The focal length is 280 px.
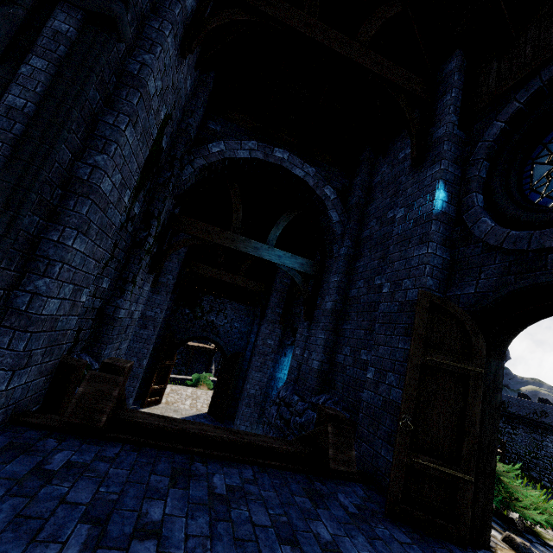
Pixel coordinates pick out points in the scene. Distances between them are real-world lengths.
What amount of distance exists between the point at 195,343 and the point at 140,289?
32.0 metres

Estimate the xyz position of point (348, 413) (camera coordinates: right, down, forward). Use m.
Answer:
(1.35, 2.55, 5.16)

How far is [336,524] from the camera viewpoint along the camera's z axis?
2693 mm

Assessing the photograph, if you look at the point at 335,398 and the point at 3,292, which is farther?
the point at 335,398

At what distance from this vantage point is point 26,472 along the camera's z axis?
225 centimetres

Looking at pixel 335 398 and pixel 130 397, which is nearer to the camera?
pixel 335 398

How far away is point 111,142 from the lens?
10.5 ft

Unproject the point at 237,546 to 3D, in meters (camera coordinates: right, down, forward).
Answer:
(-0.30, 2.04, 2.08)

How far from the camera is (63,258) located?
291cm

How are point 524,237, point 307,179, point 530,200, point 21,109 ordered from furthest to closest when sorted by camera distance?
point 307,179, point 530,200, point 524,237, point 21,109

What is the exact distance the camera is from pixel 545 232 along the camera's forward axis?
3.00m

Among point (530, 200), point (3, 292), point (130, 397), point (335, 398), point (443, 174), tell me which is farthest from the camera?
point (130, 397)

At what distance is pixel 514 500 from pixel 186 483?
5.17 meters

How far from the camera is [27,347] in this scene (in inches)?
108

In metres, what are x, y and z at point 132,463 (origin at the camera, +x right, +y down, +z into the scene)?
(-1.45, 1.88, 2.78)

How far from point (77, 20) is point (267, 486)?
4.84 m

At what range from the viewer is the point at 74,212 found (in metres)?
2.98

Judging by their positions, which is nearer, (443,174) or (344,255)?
(443,174)

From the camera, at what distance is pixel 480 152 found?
4.20m

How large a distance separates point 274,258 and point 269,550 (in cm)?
619

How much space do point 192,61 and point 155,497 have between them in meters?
7.34

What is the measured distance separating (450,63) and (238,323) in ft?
44.4

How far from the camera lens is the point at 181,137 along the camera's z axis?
21.1 feet
